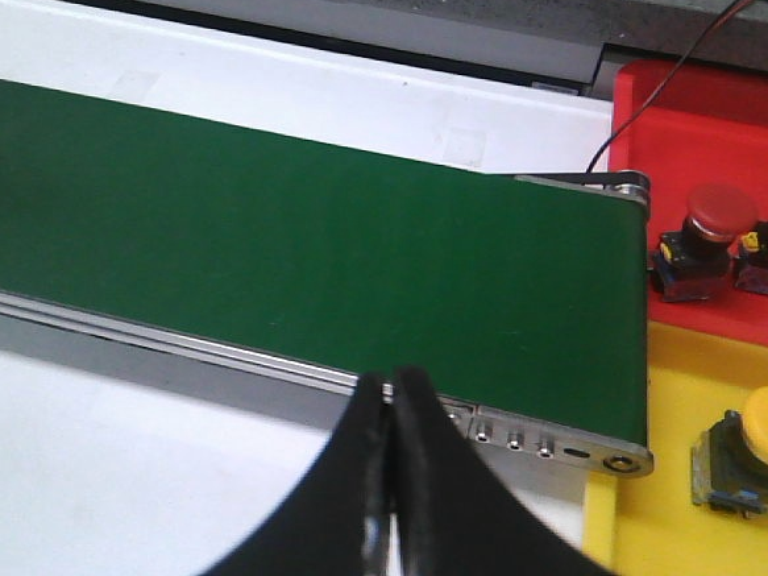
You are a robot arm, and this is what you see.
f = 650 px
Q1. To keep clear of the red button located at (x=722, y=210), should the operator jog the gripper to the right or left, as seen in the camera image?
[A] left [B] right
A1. A

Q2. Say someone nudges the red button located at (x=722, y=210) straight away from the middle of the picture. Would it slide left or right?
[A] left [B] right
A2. B

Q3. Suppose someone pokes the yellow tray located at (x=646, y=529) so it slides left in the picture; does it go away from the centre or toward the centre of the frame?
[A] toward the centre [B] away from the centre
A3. A

